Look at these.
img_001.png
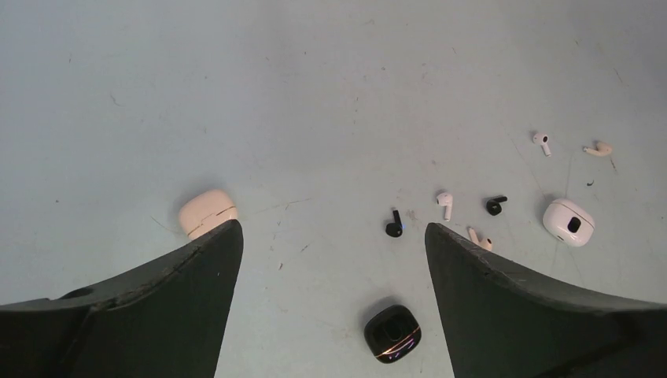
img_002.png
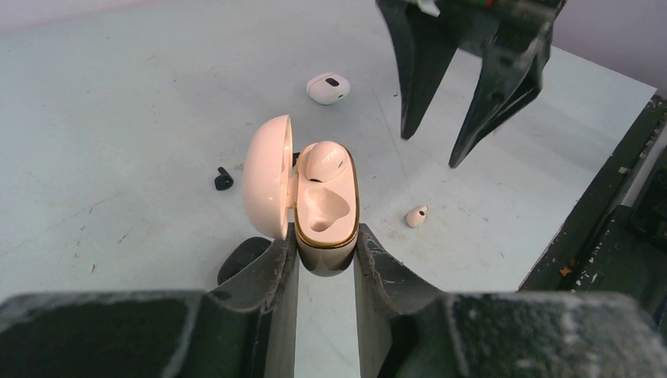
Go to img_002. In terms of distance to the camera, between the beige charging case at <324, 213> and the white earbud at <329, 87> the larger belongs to the white earbud.
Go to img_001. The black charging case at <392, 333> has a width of 5.2 cm.
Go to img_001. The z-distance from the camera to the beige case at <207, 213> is 33.6 cm.
